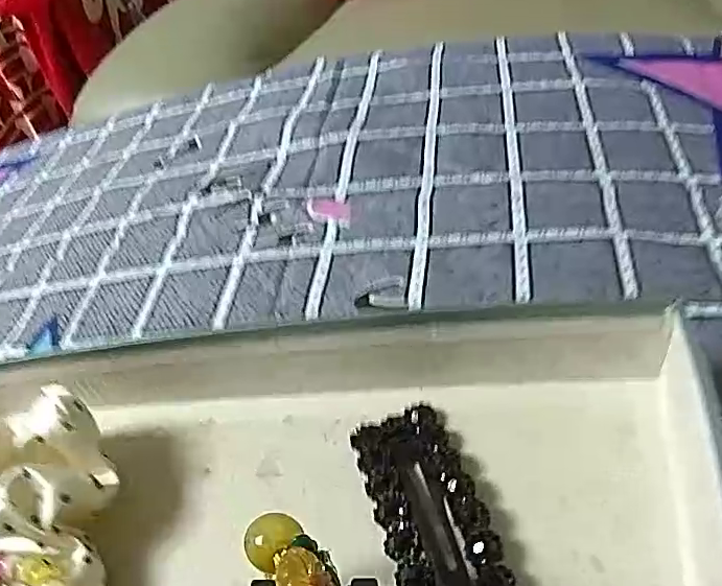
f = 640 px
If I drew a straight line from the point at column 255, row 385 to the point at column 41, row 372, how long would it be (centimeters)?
8.4 centimeters
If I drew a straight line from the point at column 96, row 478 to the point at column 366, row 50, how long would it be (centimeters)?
62.0 centimeters
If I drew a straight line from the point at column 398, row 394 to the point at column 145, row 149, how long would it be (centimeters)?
26.8 centimeters
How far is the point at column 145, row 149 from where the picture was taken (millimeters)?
389 millimeters
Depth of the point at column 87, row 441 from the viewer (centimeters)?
18.1 centimeters
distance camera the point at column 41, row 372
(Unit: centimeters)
21.7 centimeters
